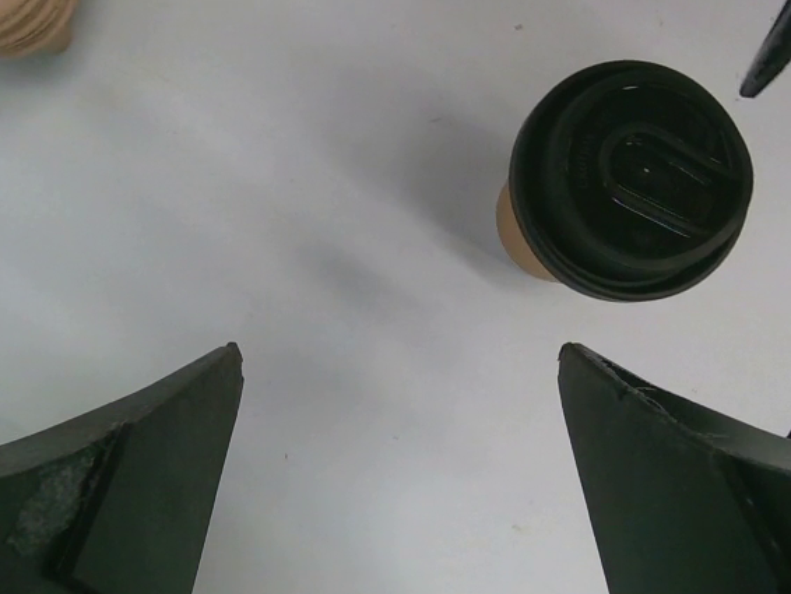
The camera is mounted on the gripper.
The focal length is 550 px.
### Suppose this picture is shown in an ordinary, unmirrored preview. Does the lid appear on the left or right side of the tan pulp cup carrier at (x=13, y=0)?
A: left
B: right
B

### Which border of the frame, left or right, lies nearest the tan pulp cup carrier?
A: left
B: right
A

### If the camera pans steadily, which direction, left or right, keeps the lid in view the longest?
A: left
B: right
B

